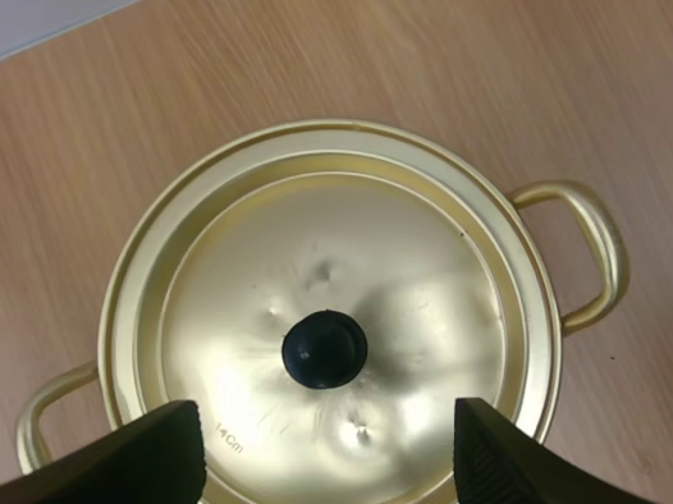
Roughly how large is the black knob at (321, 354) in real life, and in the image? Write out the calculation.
Real size: about 2.8 cm
Edges: (295, 381), (355, 321)
Size in pixels = sqrt((355 - 295)^2 + (381 - 321)^2) = 85 px
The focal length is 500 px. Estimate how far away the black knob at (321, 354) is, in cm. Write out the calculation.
Depth = focal length * real size / size in pixels = 500 * 2.8 / 85 = 16.5 cm
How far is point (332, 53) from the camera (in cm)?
26.0
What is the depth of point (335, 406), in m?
0.18
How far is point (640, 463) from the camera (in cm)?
24.2
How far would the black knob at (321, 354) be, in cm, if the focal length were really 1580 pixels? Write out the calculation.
Depth = focal length * real size / size in pixels = 1580 * 2.8 / 85 = 52.0 cm
